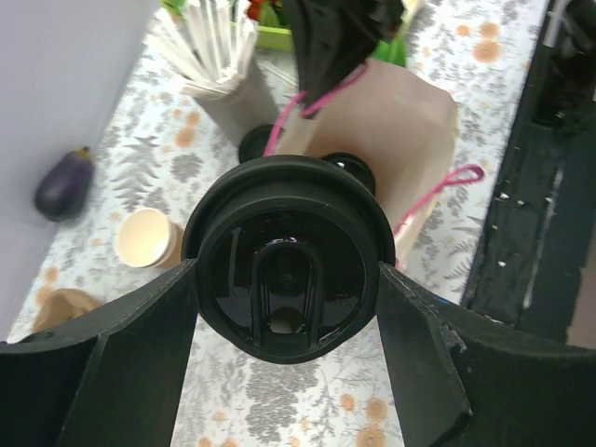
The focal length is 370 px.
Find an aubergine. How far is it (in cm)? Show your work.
Pixel: (60, 195)
Edge pixels: (42, 215), (92, 162)
Size in pixels = √((92 − 42)² + (215 − 162)²) = 73 px
True size ≈ 12.8 cm
Distance from the camera = focal length × true size / size in pixels = 370 × 12.8 / 73 = 64.9 cm
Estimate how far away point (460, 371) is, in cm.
7.5
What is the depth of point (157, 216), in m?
0.526
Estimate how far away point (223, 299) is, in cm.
14.1
